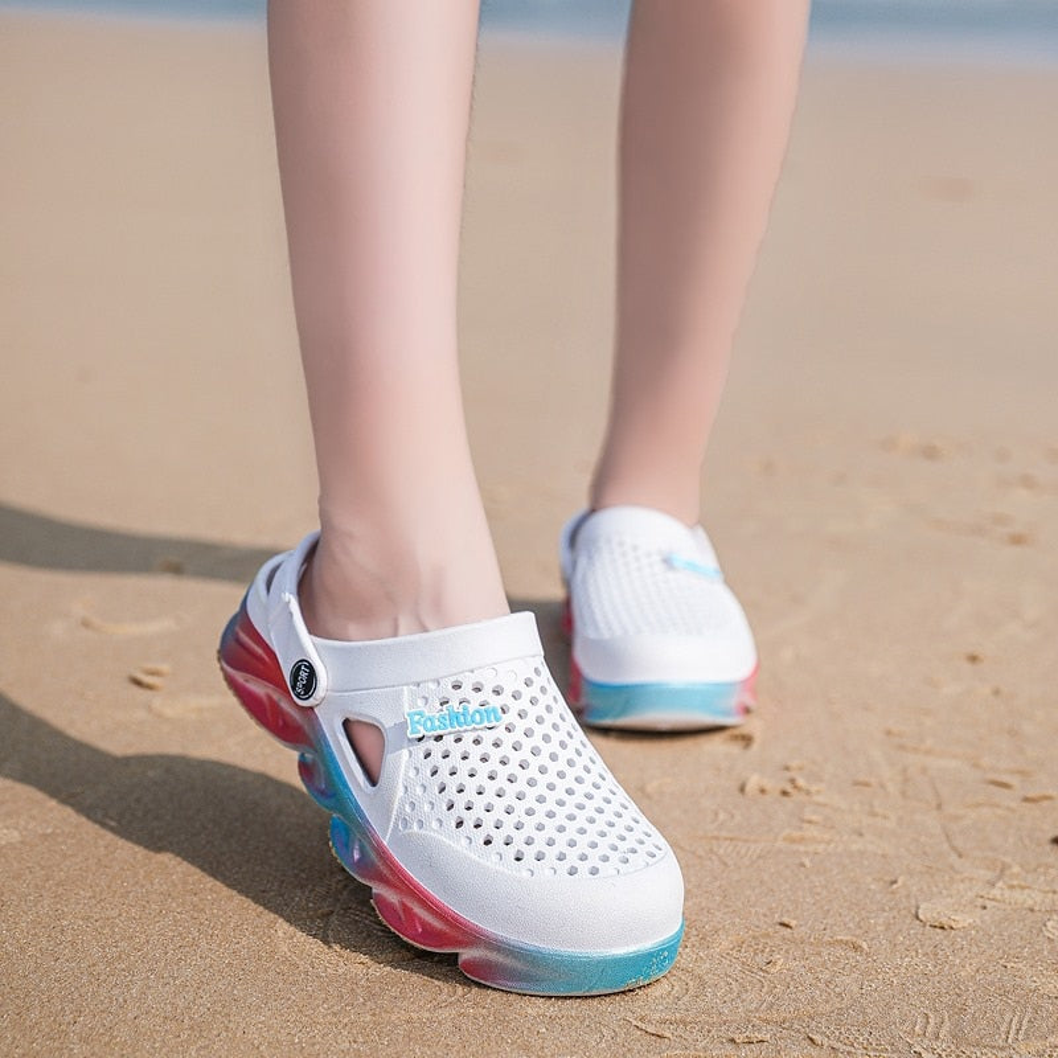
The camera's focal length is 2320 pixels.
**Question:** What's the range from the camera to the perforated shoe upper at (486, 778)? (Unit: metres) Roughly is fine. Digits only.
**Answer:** 0.92

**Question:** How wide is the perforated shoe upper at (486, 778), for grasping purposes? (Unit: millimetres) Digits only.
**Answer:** 90

